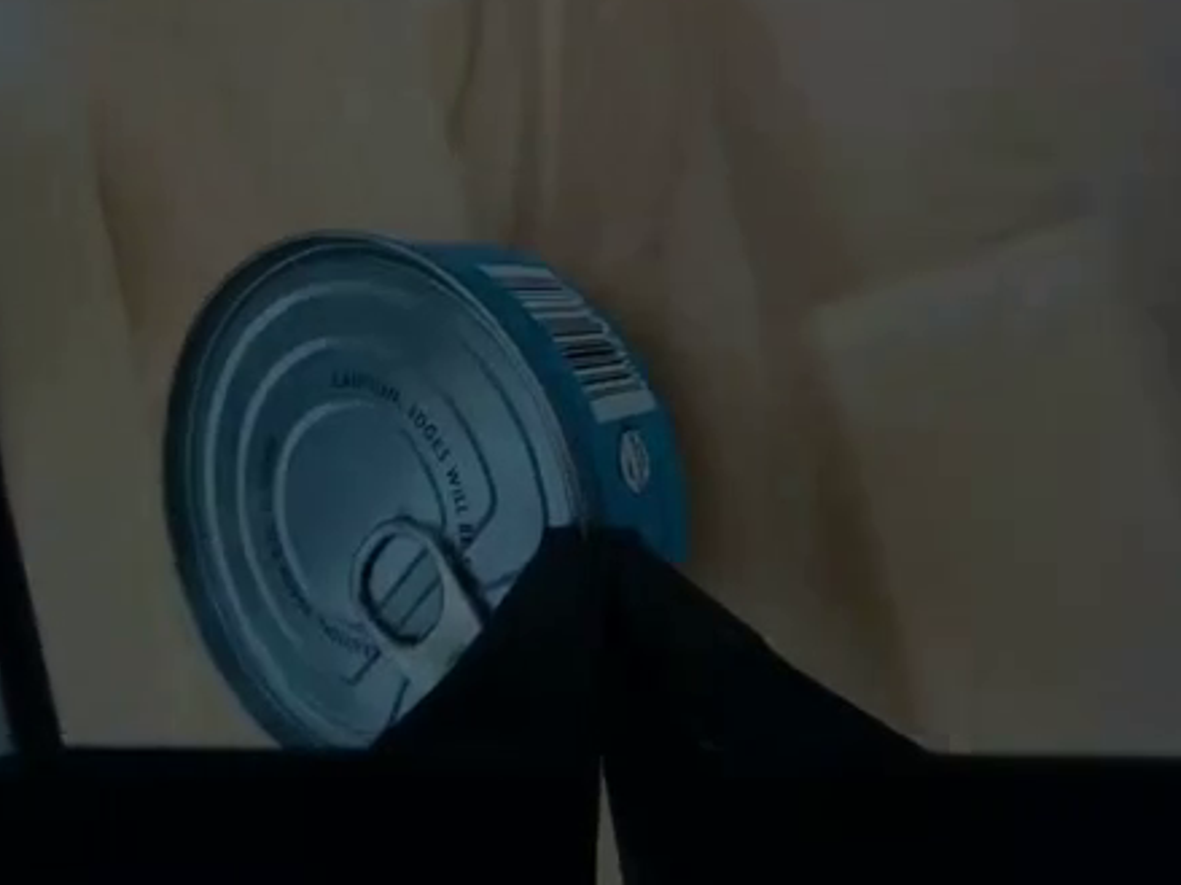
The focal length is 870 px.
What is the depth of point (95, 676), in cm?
21.6
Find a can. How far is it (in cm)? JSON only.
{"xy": [418, 415], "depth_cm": 12.0}
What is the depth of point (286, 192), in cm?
18.4
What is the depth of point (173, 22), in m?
0.20
